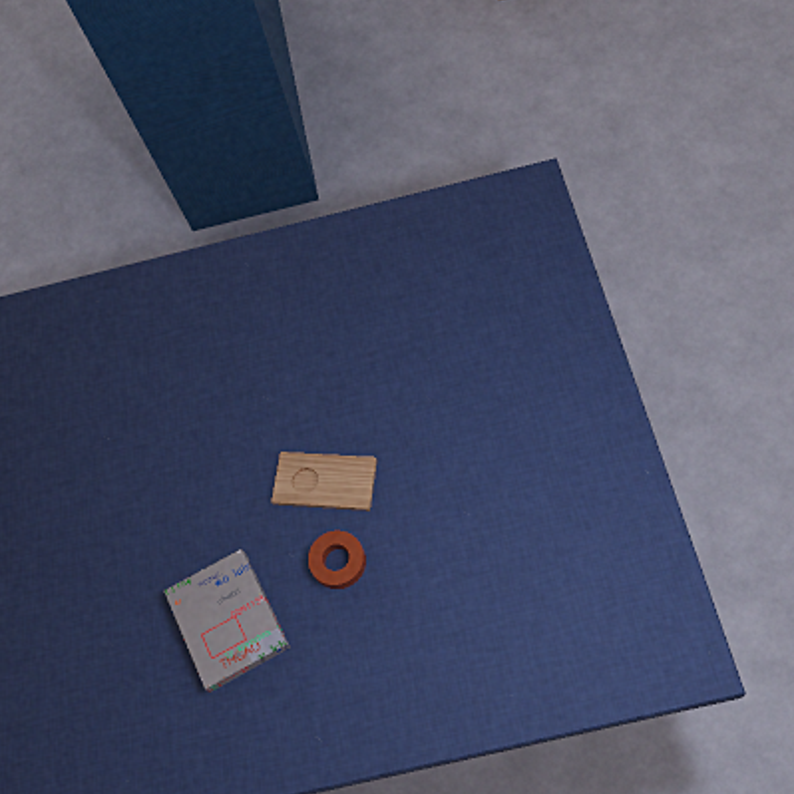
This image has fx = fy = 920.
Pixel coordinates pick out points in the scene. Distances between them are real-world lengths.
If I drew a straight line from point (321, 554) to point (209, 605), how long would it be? roughly 5.5 in
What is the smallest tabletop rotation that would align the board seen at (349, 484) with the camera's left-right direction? roughly 7°
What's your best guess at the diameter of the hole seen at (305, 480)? roughly 1.3 in
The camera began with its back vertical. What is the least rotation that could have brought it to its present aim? roughly 62°
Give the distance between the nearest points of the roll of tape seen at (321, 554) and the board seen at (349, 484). roughly 1.3 in
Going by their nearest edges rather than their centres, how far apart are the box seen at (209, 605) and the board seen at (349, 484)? roughly 2.7 in
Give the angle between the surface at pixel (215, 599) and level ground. roughly 0°
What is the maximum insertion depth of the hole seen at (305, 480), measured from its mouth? roughly 0.3 in
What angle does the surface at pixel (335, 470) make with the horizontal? roughly 0°
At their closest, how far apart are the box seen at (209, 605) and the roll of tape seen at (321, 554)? roughly 2.4 in
